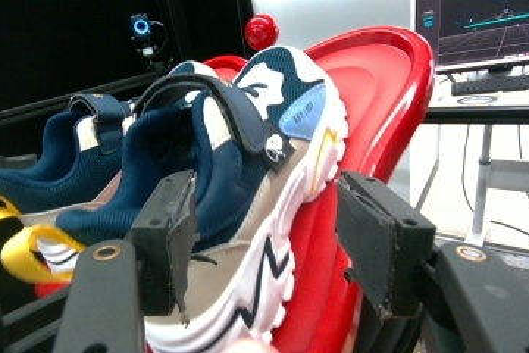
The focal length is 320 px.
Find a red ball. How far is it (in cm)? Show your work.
Position in the image: (262, 30)
Endpoints: (246, 36), (277, 26)
Size in the image = √((277 − 246)² + (36 − 26)²) = 33 px
Physical size ≈ 2.9 cm
Depth = focal length × physical size / size in the image = 320 × 2.9 / 33 = 28.1 cm
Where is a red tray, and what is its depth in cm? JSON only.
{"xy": [371, 88], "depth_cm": 22.9}
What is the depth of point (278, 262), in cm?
16.7
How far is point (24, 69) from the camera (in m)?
1.017
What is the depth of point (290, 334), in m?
0.156
